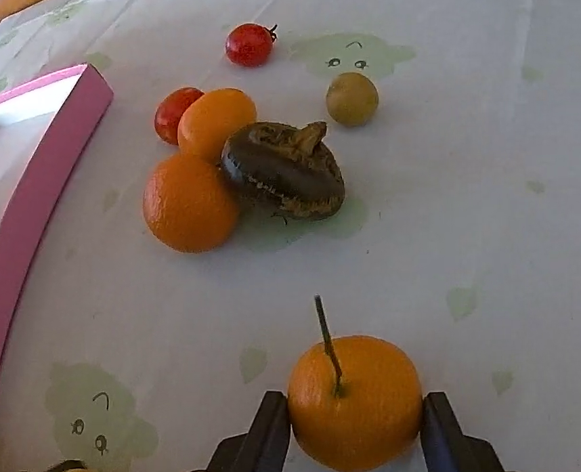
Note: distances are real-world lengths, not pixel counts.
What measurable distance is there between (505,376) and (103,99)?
0.861 ft

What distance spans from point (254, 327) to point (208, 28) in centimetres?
21.4

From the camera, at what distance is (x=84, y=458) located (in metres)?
0.143

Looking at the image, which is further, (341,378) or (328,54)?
(328,54)

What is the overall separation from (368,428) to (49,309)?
0.168m

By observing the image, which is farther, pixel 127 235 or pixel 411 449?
pixel 127 235

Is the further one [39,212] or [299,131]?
[39,212]

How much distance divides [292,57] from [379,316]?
15.6 centimetres

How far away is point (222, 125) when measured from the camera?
0.564 feet

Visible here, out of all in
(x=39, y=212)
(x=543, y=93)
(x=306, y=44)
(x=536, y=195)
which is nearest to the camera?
(x=536, y=195)

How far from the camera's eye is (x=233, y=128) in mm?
173

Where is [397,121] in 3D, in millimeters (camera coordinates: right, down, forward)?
(47, -53, 180)

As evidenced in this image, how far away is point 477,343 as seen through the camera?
127 mm

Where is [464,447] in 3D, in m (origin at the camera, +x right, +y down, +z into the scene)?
(0.039, 0.048, 0.080)

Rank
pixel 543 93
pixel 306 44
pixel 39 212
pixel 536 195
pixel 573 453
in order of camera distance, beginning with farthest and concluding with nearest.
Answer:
1. pixel 306 44
2. pixel 39 212
3. pixel 543 93
4. pixel 536 195
5. pixel 573 453

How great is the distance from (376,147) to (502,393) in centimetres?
11.3

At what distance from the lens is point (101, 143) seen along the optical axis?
230 mm

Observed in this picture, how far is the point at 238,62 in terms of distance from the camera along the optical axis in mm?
221

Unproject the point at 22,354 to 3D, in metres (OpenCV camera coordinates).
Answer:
(-0.141, 0.054, 0.176)

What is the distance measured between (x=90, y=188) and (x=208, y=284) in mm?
105

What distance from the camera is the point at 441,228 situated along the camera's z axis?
0.150 meters

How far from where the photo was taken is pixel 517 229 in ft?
0.466

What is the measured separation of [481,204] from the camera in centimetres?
15.0
